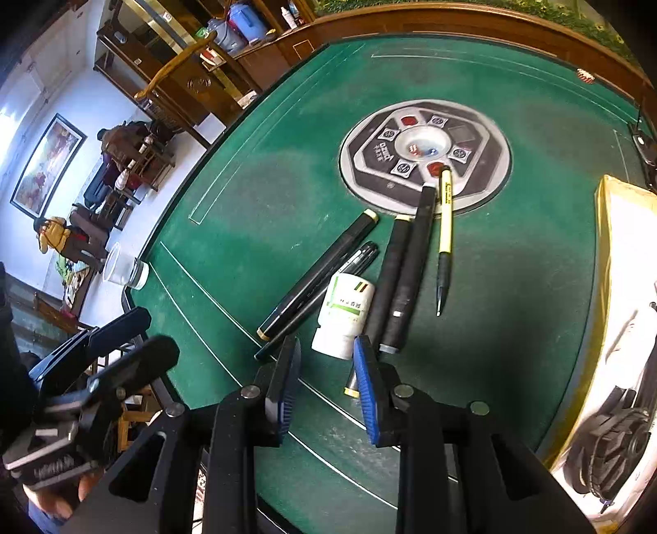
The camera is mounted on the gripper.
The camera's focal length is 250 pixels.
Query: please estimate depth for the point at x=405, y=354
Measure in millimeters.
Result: The camera is 168 mm from the point at x=405, y=354.
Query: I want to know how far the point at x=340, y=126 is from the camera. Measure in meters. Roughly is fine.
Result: Estimated at 0.29 m.
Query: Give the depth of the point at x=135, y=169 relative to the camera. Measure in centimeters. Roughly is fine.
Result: Its depth is about 220 cm.
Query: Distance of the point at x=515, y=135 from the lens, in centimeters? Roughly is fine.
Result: Maybe 19 cm.
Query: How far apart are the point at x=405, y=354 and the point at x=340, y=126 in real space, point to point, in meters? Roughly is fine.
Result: About 0.29 m apart.
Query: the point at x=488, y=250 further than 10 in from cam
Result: No.
